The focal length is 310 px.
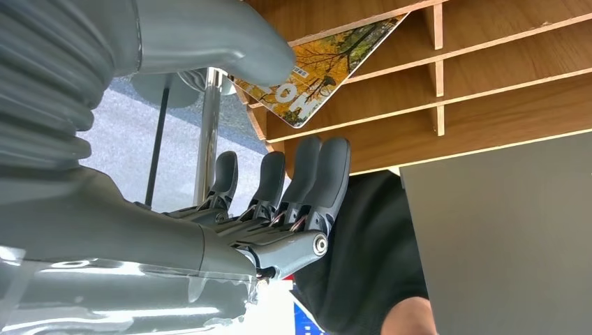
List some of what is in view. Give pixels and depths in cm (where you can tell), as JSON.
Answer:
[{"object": "wooden divider box", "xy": [502, 84], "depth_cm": 16.3}, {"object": "card", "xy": [317, 73]}]

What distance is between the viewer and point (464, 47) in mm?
148

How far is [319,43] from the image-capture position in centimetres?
14.6

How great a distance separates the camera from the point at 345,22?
0.461ft

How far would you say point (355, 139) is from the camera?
0.701 feet

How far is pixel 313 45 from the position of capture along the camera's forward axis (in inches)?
5.76
